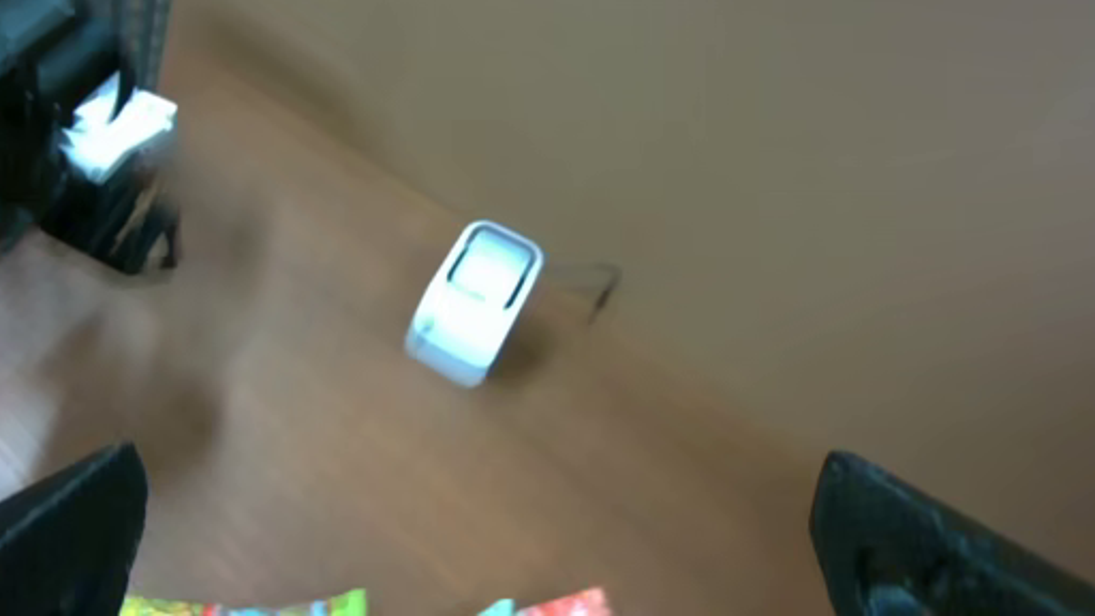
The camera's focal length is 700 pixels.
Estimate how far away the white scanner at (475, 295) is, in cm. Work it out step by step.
Actual size ≈ 16.3 cm
Edges: (437, 369), (511, 229)
Size in pixels = √((511 − 437)² + (369 − 229)²) = 158 px
Depth = focal length × actual size ÷ size in pixels = 700 × 16.3 ÷ 158 = 72.2 cm
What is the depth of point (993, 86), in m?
0.534
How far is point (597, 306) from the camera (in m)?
0.814
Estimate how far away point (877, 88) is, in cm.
57.6
